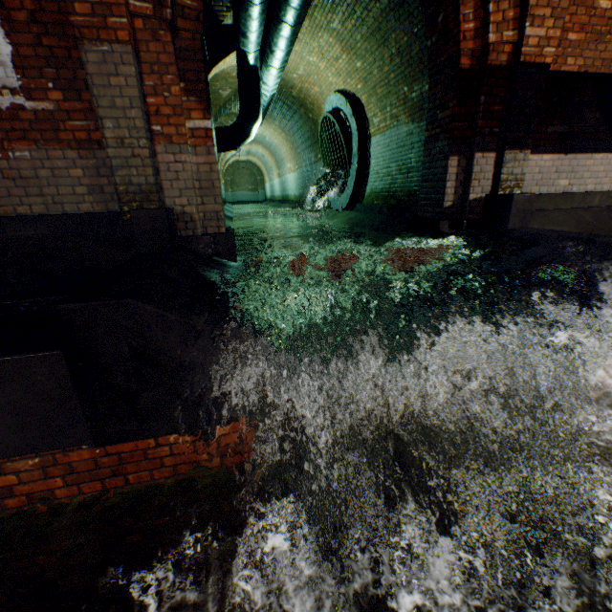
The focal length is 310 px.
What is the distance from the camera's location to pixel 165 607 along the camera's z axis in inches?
109

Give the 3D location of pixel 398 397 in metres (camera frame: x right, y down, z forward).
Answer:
(0.85, 0.84, 2.82)

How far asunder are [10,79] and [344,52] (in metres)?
7.07

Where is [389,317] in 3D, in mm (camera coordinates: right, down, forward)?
(835, 119, 3055)

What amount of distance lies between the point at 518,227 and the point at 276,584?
514 cm

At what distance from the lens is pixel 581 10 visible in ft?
13.3

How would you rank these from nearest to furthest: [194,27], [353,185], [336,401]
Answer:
[336,401]
[194,27]
[353,185]

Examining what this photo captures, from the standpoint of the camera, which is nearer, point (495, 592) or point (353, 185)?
point (495, 592)

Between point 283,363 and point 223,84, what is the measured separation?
12.1m

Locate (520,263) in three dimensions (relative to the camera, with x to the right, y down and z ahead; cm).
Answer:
(237, -47, 338)

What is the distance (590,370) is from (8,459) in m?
4.85

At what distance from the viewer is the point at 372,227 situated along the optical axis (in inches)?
281

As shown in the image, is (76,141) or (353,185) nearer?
(76,141)

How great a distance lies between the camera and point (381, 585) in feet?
12.3

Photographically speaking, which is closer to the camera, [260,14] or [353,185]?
[260,14]

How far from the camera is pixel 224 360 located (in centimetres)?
201

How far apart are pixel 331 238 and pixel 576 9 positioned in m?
5.01

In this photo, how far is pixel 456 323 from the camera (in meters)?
2.99

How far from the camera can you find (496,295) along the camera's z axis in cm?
282

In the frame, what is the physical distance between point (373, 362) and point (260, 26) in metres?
7.39

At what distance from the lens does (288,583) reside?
3.04 metres

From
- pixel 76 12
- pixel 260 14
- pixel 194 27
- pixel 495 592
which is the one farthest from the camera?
pixel 260 14

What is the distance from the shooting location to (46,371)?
5.94 feet
